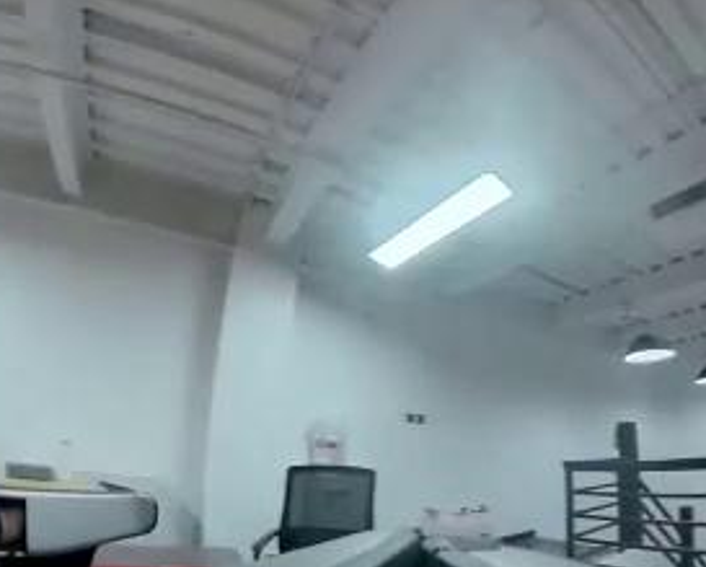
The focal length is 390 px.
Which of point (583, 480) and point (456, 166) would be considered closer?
point (456, 166)

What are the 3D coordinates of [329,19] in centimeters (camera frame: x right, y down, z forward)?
(-14.4, -127.7, 177.8)

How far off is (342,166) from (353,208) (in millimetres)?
1056

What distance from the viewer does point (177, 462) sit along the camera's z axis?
257.1cm

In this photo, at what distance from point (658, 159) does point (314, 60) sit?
217.8cm

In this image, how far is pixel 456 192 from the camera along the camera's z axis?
2037 mm

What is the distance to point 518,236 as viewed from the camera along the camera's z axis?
10.391 ft

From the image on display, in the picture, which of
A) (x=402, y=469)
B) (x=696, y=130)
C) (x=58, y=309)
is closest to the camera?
(x=696, y=130)

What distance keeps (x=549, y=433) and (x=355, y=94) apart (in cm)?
432.3

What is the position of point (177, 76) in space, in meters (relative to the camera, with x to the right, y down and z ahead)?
(-1.039, -1.213, 2.170)

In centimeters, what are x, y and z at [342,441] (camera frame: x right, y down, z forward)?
(-10.2, 120.7, 287.4)

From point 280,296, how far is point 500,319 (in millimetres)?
2620

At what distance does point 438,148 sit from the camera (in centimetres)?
252.8

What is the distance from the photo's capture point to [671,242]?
8.015ft

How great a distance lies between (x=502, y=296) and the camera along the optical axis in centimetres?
450.0

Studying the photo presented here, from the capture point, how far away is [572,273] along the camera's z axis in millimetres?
3837

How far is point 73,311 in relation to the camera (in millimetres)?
2593

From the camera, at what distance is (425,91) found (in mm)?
2126

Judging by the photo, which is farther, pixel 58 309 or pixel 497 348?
pixel 497 348

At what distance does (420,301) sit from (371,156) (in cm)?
170.1

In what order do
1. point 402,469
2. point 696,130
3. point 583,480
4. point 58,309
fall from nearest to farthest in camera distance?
point 696,130
point 58,309
point 402,469
point 583,480

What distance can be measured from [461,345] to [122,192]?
340.3cm

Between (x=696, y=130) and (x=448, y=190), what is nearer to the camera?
(x=696, y=130)
